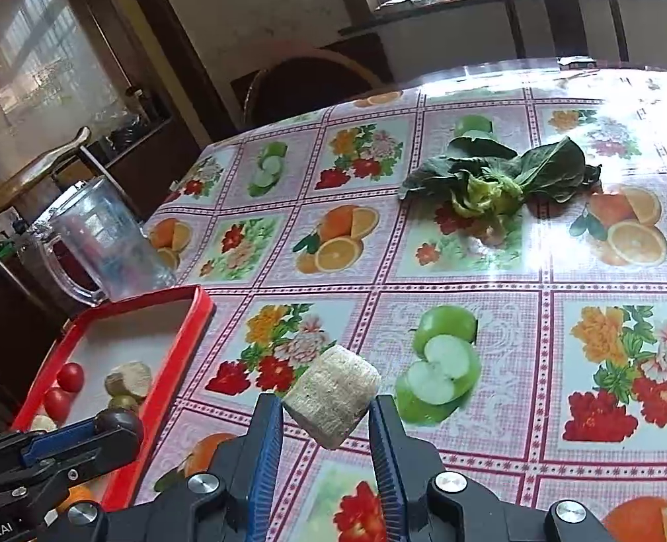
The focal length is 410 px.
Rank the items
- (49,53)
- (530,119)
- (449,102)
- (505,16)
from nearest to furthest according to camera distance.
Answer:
(530,119) < (449,102) < (505,16) < (49,53)

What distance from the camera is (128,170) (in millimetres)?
1346

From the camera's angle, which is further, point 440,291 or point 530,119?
point 530,119

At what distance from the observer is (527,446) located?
0.569 ft

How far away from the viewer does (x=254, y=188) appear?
0.488 m

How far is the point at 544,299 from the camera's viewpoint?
236mm

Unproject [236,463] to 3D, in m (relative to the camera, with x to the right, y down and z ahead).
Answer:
(-0.022, 0.044, 0.085)

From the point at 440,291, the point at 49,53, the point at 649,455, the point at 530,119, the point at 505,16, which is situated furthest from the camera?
the point at 49,53

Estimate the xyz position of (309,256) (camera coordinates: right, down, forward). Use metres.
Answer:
(-0.022, -0.014, 0.373)

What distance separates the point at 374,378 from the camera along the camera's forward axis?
12.0cm

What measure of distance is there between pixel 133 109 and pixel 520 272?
1.652 m

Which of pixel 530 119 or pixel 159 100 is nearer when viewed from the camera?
pixel 530 119

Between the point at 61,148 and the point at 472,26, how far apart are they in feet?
4.465

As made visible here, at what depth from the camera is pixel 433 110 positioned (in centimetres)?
42.4

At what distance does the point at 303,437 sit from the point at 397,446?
15.2cm

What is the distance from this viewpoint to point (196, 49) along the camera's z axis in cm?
165.0

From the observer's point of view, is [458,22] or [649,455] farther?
[458,22]

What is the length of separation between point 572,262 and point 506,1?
125.8 centimetres

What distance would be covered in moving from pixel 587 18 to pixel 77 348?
1.544 meters

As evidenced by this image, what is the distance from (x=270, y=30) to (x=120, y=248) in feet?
5.180

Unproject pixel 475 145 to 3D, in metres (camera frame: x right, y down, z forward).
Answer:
(0.131, -0.117, 0.349)

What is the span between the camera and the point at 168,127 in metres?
1.517

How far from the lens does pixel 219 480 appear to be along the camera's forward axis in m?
0.076
